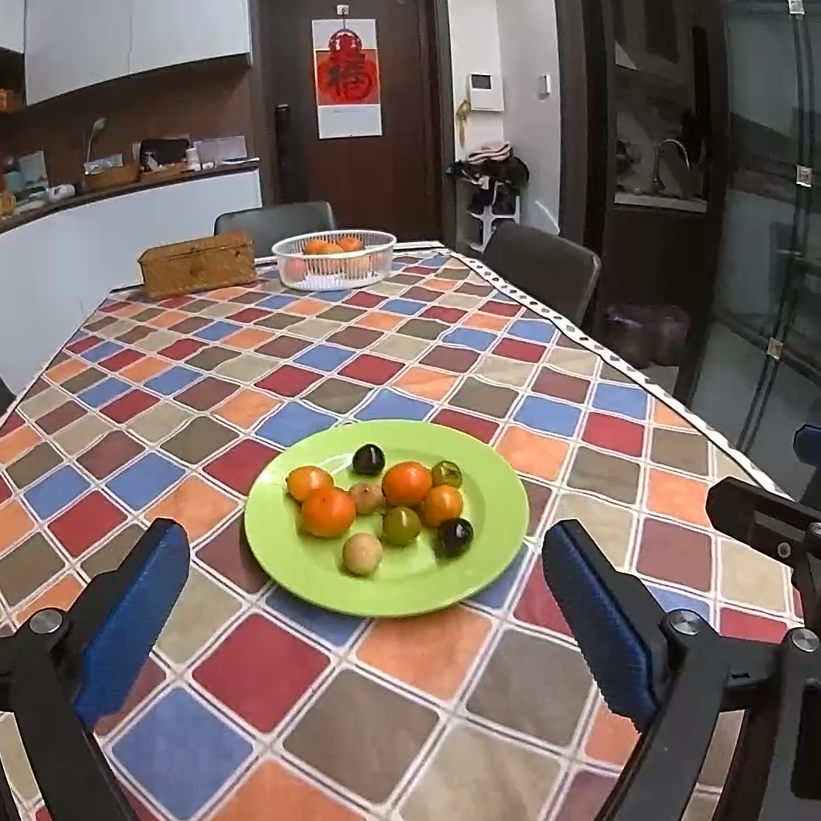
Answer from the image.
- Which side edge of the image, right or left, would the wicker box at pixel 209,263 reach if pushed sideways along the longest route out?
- right
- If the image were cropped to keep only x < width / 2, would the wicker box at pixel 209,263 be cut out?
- no
